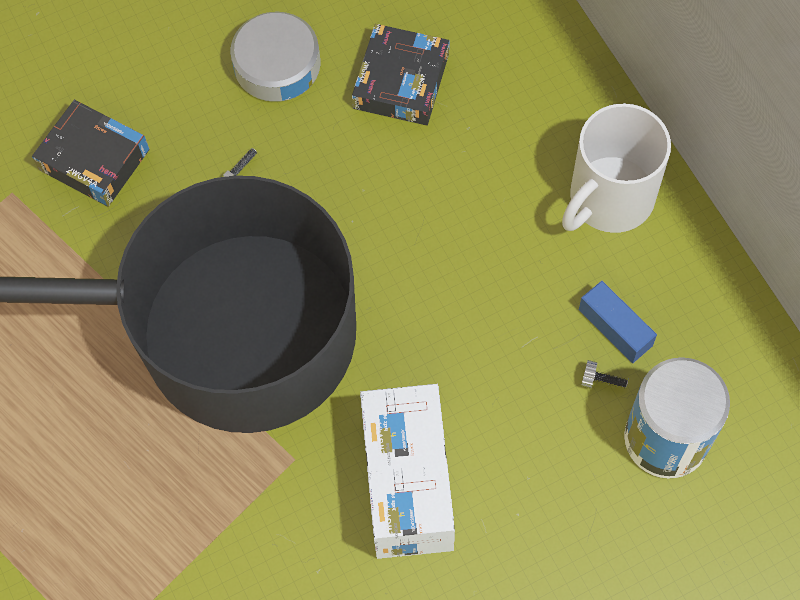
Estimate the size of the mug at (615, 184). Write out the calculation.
True span ≈ 12.2 cm
Edge pixels: (606, 231), (633, 105)
Span in pixels = √((633 - 606)² + (231 - 105)²) = 129 px
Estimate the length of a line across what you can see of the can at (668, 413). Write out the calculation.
True span ≈ 7.1 cm
Edge pixels: (636, 398), (715, 437)
Span in pixels = √((715 - 636)² + (437 - 398)²) = 88 px
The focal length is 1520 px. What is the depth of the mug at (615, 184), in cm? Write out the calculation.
Depth = focal length × true span / span in pixels = 1520 × 12.2 / 129 = 143.8 cm
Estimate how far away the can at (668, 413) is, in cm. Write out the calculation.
Depth = focal length × true span / span in pixels = 1520 × 7.1 / 88 = 122.6 cm
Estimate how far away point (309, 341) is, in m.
1.376
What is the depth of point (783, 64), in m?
1.173
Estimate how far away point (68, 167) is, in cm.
142.1
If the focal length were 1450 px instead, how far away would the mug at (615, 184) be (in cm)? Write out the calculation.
Depth = focal length × true span / span in pixels = 1450 × 12.2 / 129 = 137.1 cm
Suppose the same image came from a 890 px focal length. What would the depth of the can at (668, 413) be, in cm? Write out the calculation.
Depth = focal length × true span / span in pixels = 890 × 7.1 / 88 = 71.8 cm
